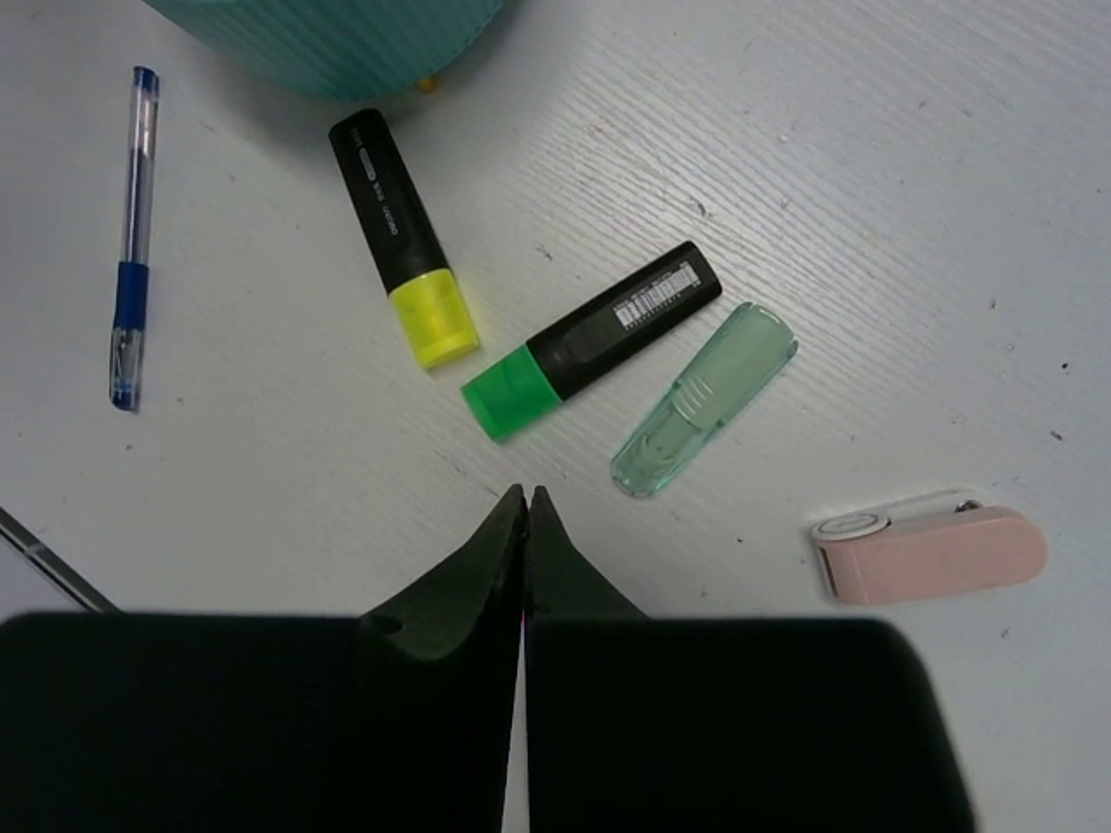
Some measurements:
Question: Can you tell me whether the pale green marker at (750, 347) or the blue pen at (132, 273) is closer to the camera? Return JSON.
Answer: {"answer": "pale green marker"}

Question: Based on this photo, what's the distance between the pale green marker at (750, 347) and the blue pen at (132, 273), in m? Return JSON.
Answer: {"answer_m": 0.266}

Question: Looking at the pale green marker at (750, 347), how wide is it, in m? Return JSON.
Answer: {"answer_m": 0.024}

